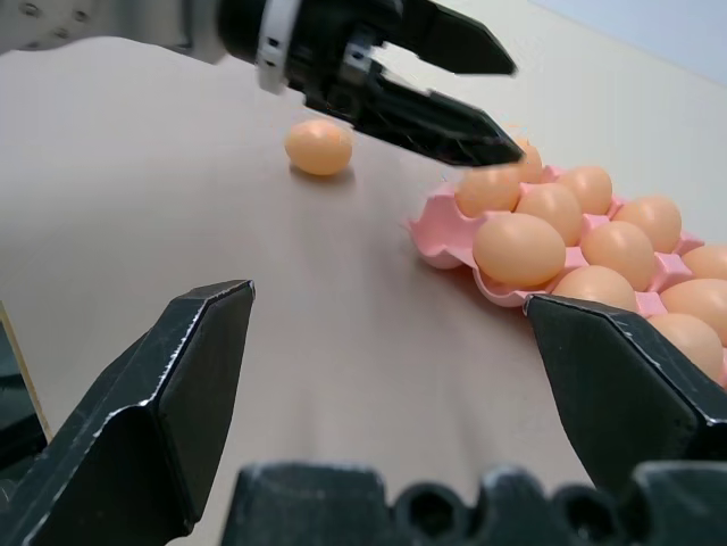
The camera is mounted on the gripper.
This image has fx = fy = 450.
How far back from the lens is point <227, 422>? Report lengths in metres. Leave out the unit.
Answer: 0.08
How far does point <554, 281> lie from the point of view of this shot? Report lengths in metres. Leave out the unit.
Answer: 0.24
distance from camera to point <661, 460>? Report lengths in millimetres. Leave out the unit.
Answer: 62
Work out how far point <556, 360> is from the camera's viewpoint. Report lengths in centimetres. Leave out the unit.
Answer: 9
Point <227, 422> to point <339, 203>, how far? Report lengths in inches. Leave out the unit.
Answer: 10
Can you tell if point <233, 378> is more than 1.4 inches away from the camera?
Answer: yes
